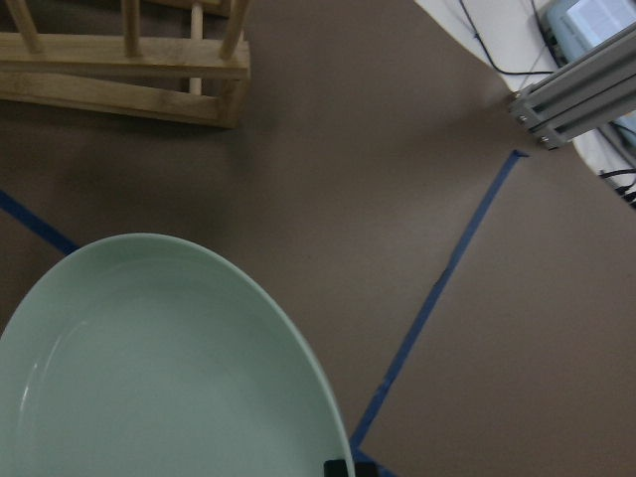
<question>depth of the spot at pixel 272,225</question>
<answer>Depth: 38 cm.</answer>
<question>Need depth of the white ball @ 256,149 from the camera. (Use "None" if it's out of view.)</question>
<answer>None</answer>
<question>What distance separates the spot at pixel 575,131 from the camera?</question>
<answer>Looks like 44 cm.</answer>
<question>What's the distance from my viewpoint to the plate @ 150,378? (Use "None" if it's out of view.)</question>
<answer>About 20 cm from the camera.</answer>
